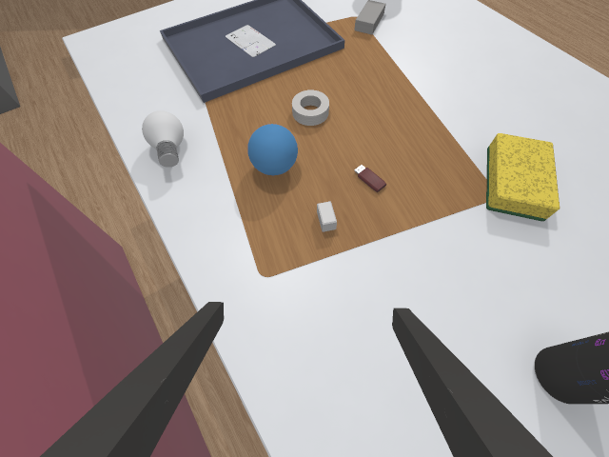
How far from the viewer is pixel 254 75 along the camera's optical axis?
544mm

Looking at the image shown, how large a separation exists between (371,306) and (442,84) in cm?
40.2

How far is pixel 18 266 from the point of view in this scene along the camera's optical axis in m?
0.53

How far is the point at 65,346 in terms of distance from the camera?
1.741 ft

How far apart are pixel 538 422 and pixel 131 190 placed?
1369 mm

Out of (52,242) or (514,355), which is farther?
(52,242)

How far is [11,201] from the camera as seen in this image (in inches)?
24.48

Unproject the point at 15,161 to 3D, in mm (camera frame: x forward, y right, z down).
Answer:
(733, -644, -149)

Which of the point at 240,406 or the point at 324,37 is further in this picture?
the point at 240,406

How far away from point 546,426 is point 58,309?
70.7 cm

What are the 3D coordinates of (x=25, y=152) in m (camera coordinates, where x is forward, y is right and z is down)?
(1.393, -1.183, -0.320)

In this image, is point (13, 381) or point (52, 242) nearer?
point (13, 381)

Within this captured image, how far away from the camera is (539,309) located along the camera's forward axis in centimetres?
36.7

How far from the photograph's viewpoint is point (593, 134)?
1.605 ft

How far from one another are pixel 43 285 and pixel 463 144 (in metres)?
0.72

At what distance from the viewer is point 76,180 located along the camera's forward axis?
4.326 feet

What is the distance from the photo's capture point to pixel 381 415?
320mm
